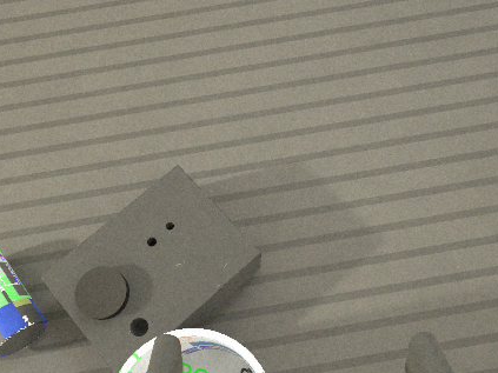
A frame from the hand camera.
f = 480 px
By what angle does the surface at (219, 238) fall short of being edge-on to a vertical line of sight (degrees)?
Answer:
90
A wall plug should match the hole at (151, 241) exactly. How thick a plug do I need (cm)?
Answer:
0.5
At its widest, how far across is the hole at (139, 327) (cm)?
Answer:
1.0
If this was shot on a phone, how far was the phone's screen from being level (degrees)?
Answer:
21
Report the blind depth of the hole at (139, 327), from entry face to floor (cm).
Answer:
1.2
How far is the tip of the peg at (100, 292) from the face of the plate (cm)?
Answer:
0.7
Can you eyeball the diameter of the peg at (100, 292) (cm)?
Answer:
2.8
